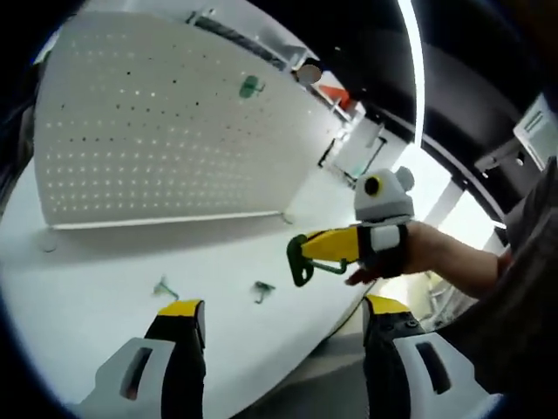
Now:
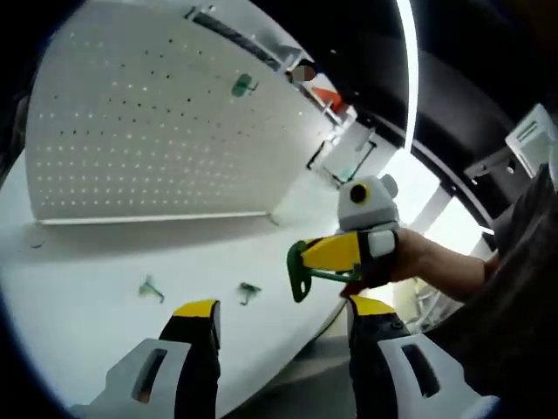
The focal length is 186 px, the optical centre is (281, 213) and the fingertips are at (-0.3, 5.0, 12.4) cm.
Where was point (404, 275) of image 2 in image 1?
[416, 269]
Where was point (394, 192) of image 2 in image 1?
[409, 184]
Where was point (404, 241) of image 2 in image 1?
[415, 234]
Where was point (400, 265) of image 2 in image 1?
[412, 259]
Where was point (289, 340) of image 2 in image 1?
[301, 338]
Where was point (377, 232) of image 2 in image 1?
[381, 227]
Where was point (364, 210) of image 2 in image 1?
[376, 203]
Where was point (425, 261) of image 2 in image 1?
[439, 255]
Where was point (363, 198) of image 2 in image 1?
[376, 191]
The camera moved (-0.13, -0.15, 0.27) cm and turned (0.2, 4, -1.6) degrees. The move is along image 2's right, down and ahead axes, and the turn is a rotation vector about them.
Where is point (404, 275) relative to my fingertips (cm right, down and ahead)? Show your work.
Match in image 1: (416, 269)
Lens distortion: too large to triangulate
Estimated depth ~ 20.7 cm
Right of the camera ~ 17.1 cm
Down from the camera ~ 8.6 cm
From the fingertips = (right, down, depth) - fingertips = (17.1, 8.6, 20.7) - (-0.3, 5.0, 12.4) = (17.4, 3.6, 8.3) cm
Between the fingers? no
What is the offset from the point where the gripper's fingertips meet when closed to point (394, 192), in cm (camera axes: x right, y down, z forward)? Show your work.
Match in image 1: (409, 184)
Lens distortion: too large to triangulate
Estimated depth ~ 21.1 cm
Right of the camera ~ 14.9 cm
Down from the camera ~ -2.8 cm
From the fingertips = (right, down, depth) - fingertips = (14.9, -2.8, 21.1) - (-0.3, 5.0, 12.4) = (15.2, -7.8, 8.7) cm
Between the fingers? no
